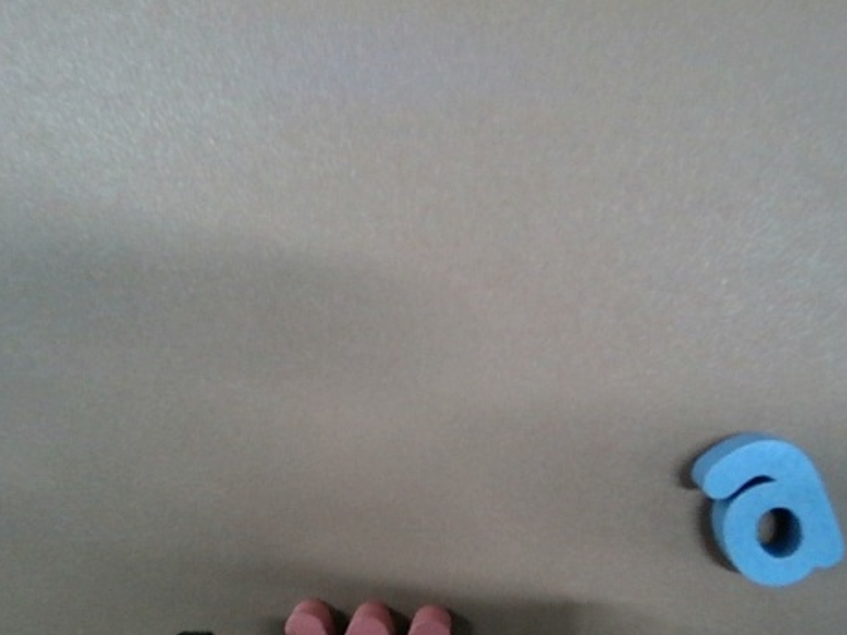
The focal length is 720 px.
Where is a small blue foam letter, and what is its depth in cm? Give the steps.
Location: (757, 475)
Opposite edges: (740, 435), (796, 579)
Size in the image = √((796 − 740)² + (579 − 435)²) = 155 px
Actual size ≈ 3.4 cm
Distance = focal length × actual size / size in the image = 720 × 3.4 / 155 = 15.8 cm
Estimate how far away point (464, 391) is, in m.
0.155
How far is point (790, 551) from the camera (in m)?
0.153
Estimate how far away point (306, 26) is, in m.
0.142
